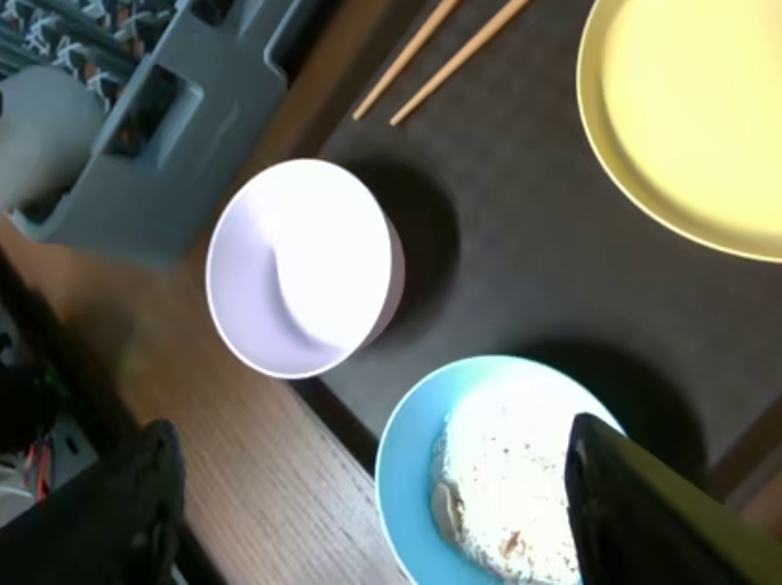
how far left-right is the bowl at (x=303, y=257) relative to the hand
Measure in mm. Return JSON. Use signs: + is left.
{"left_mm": 38}

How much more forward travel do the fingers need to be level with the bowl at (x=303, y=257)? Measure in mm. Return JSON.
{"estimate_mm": 264}

